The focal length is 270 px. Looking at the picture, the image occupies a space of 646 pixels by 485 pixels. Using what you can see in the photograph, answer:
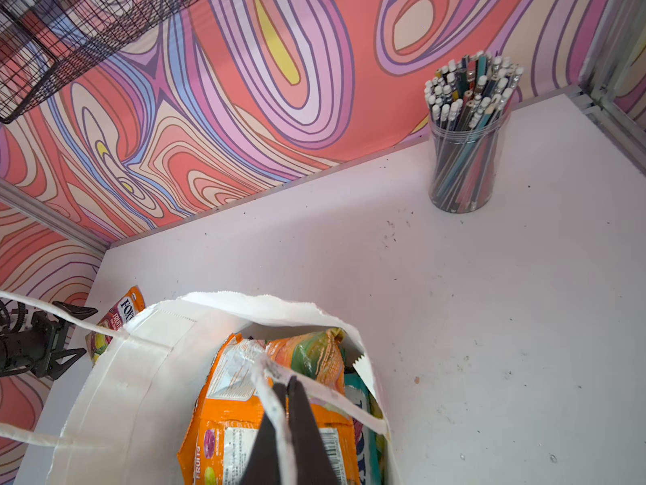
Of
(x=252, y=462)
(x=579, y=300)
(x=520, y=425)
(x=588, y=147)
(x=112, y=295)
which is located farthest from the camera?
(x=112, y=295)

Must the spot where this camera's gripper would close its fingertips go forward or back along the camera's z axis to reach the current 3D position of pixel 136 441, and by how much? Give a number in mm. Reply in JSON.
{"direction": "forward", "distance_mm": 123}

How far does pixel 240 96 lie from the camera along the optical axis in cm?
48.5

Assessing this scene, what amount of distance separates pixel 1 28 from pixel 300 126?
0.476 meters

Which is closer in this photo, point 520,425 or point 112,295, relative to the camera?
point 520,425

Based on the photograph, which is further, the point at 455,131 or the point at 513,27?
the point at 513,27

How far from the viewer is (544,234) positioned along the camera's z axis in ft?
1.329

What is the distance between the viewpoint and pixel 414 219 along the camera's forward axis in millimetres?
475

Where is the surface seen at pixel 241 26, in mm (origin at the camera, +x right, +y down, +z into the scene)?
(-127, -313, 403)

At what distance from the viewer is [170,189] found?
0.634 meters

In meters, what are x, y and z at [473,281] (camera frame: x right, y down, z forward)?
(0.198, 0.049, 0.401)

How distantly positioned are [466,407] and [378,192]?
1.071 feet

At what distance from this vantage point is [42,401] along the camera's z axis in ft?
1.861

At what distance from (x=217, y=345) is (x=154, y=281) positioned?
0.447m

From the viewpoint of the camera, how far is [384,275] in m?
0.442

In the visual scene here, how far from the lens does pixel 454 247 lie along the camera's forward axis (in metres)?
0.431

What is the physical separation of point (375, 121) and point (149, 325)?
1.651 feet

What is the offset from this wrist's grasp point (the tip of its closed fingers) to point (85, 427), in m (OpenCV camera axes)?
(-0.167, 0.083, 0.090)

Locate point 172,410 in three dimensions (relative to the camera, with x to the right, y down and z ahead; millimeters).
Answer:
(-151, 158, 252)

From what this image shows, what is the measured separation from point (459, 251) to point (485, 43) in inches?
12.22

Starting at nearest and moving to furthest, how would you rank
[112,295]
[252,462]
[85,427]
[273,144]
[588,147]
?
[252,462] → [85,427] → [588,147] → [273,144] → [112,295]

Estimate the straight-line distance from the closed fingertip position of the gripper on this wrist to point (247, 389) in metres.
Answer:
0.136

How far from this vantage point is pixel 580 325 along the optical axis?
0.347 metres

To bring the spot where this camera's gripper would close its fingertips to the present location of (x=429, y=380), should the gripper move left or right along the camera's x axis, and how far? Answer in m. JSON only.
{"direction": "right", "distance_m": 0.144}

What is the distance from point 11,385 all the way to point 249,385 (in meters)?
0.749

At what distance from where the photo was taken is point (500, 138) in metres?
0.360

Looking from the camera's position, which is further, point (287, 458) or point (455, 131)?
point (455, 131)
